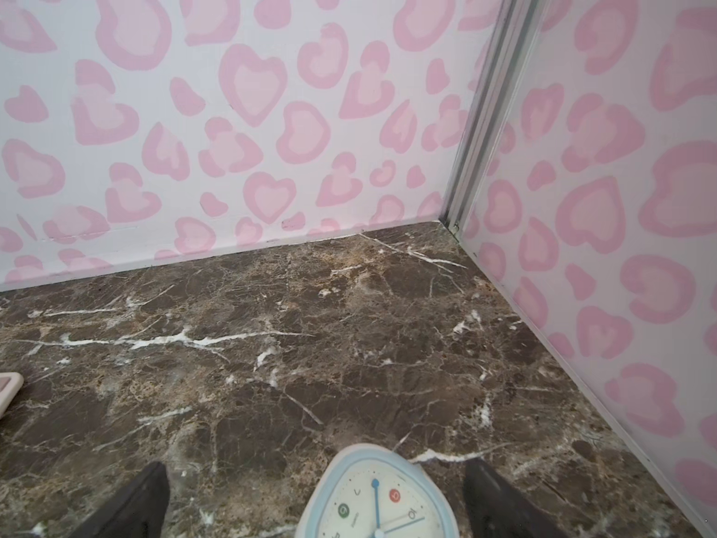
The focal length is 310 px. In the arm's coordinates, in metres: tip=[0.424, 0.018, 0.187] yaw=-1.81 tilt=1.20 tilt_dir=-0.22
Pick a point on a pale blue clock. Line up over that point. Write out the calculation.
Pale blue clock: pixel (378, 502)
Spot straight below the gripper: (322, 520)
Offset right in the picture: about 0.037 m
Offset up in the picture: about 0.008 m
Picture right, in the arm's axes = (cos(yaw), sin(yaw)) = (cos(-1.81), sin(-1.81)) = (-0.237, -0.972)
Picture up, in the arm's axes = (-sin(yaw), cos(yaw)) = (0.972, -0.237)
Move = offset right * picture right + offset up * picture up = 0.037 * (-0.237, -0.972) + 0.008 * (0.972, -0.237) = (-0.001, -0.038) m
Target = tip + move = (0.424, 0.018) + (-0.001, -0.038) = (0.423, -0.020) m
Length of the move = sqrt((-0.001)^2 + (-0.038)^2) = 0.038 m
Lined up before the move (within 0.02 m)? 0.038 >= 0.02, so no
